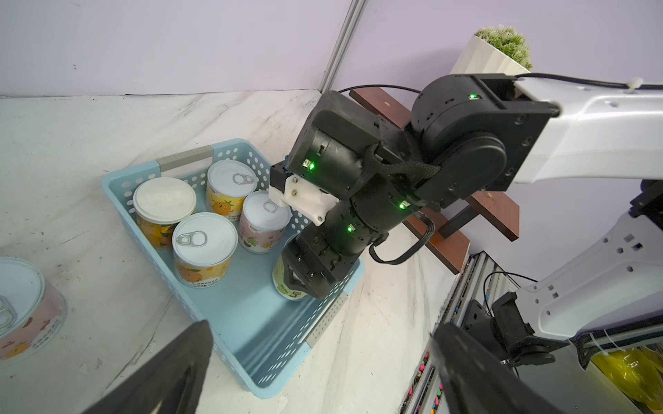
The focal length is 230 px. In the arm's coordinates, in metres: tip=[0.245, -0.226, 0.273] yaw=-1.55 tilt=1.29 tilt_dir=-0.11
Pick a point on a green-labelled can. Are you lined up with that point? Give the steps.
Green-labelled can: at (285, 290)
Spot straight below the gripper: (234, 412)
Gap right in the picture ~ 0.034 m
Gap up in the picture ~ 0.128 m
Picture right, in the arm's axes = (cos(yaw), sin(yaw)) = (cos(-1.55), sin(-1.55)) = (0.021, -1.000)
Picture up, in the arm's axes = (-sin(yaw), cos(yaw)) = (1.000, 0.021)
Move = gap right * picture right + gap up * picture up = 0.034 * (0.021, -1.000) + 0.128 * (1.000, 0.021) = (0.129, -0.031) m
Target = tip + move = (0.245, -0.226) + (0.129, -0.031) = (0.374, -0.257) m
Distance to move = sqrt(0.129**2 + (-0.031)**2) = 0.133 m
Lined up (within 0.02 m)? 0.133 >= 0.02, so no
